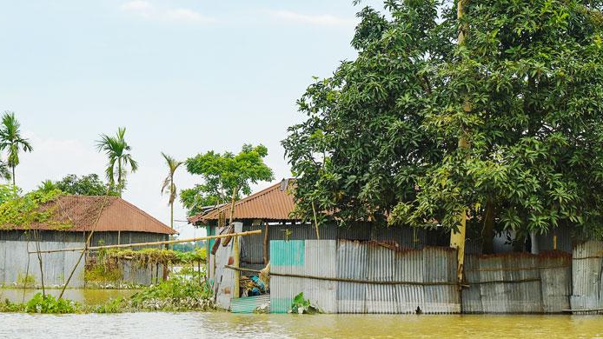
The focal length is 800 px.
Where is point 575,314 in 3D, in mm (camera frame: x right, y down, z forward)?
(6039, 3186, 17503)

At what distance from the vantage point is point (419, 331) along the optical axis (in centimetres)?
1398

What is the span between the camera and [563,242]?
19.8 metres

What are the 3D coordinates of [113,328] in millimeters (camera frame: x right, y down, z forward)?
(-3543, 2988, 15070)

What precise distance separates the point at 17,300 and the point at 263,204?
769 centimetres

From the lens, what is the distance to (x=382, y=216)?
19.4m

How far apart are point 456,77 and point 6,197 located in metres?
23.2

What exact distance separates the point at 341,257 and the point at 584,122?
5.85 metres

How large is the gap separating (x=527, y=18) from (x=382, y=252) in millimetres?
5931

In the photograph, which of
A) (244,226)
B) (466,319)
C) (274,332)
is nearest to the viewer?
(274,332)

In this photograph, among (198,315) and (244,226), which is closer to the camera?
(198,315)

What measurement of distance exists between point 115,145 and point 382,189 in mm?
31964

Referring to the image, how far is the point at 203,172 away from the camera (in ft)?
143

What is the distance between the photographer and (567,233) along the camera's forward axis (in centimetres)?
1956

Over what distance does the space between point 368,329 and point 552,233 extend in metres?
7.73

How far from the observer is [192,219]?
26057 millimetres

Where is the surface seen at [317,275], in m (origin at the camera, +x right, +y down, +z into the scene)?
(0.35, 2.34, 17.54)

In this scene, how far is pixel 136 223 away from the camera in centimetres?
3473

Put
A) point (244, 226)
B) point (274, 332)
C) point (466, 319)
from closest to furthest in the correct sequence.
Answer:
point (274, 332), point (466, 319), point (244, 226)

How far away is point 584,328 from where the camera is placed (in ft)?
48.2

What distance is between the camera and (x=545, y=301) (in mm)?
17676

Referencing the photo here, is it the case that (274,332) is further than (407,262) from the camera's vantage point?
No
